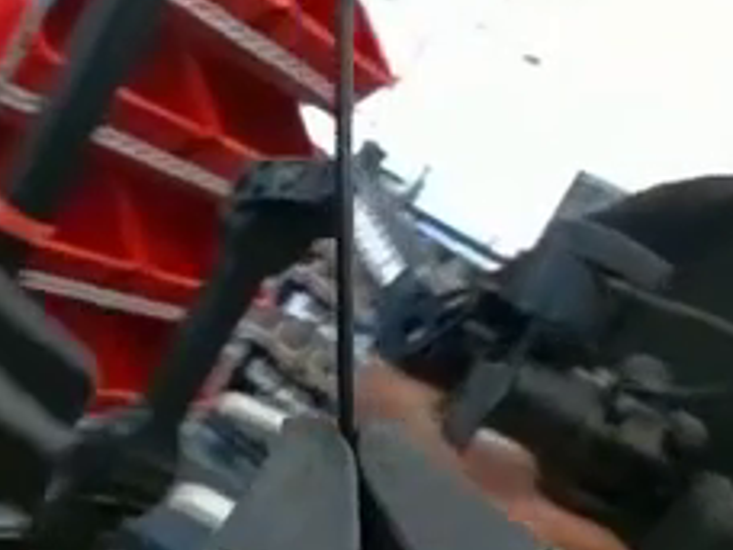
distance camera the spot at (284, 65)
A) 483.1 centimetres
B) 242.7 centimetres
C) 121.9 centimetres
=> B) 242.7 centimetres
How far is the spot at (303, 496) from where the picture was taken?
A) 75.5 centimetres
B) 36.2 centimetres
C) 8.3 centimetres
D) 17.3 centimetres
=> C) 8.3 centimetres
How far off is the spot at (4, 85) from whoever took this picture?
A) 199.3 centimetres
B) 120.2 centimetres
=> A) 199.3 centimetres
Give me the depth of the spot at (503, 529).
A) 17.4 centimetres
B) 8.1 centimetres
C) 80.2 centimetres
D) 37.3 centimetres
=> B) 8.1 centimetres
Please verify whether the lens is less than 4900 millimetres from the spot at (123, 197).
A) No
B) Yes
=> B) Yes
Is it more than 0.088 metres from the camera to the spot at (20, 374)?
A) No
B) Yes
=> B) Yes
